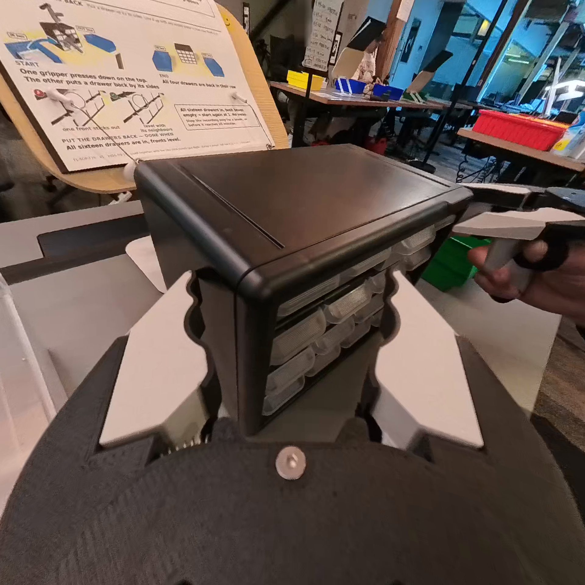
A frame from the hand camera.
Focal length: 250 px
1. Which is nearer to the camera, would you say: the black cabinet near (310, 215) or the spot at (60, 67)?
black cabinet near (310, 215)
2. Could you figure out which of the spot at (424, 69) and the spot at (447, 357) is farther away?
spot at (424, 69)
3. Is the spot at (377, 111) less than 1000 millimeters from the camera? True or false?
False.
